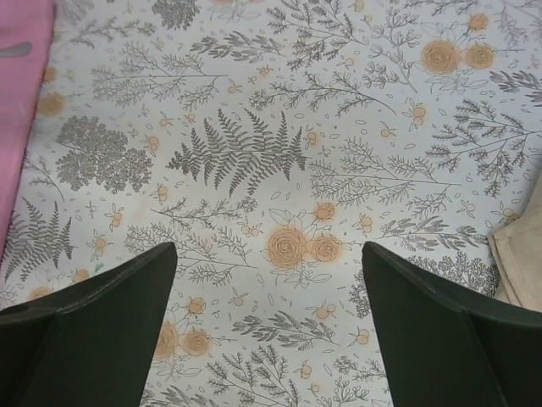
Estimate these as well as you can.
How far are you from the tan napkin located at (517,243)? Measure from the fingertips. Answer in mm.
281mm
